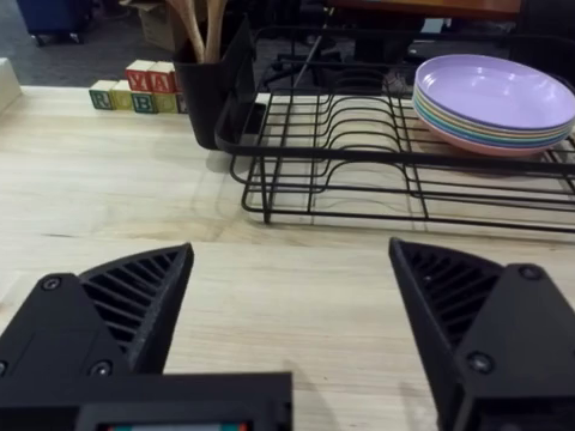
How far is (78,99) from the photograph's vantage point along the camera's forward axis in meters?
0.628

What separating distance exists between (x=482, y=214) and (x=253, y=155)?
0.784ft

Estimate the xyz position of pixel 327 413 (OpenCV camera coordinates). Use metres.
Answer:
(0.026, 0.130, 0.289)

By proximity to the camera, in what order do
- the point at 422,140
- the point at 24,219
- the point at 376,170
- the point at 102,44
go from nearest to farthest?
the point at 24,219, the point at 376,170, the point at 422,140, the point at 102,44

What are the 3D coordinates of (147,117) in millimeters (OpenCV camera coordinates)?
(-187, -131, 585)

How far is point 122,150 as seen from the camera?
525 millimetres

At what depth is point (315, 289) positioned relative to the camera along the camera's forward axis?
1.205 feet

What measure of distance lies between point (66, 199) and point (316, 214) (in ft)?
0.854

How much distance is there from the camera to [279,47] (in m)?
3.049

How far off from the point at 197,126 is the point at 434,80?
0.950ft

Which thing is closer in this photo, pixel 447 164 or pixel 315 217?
pixel 447 164

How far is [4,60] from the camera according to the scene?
1.974 feet

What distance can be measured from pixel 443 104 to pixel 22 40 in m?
3.687

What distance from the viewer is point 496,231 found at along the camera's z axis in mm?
419

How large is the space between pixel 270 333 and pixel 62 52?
3363mm

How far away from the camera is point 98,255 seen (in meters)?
0.394

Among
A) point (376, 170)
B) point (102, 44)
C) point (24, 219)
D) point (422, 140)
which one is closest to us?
point (24, 219)

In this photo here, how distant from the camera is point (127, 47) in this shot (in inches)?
123.40

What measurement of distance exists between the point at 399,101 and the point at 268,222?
301mm

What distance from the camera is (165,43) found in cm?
309.1

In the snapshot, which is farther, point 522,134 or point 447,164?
point 522,134

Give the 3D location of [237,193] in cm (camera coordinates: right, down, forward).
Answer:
(-5.3, -2.4, 46.4)

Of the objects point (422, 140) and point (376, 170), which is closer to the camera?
point (376, 170)
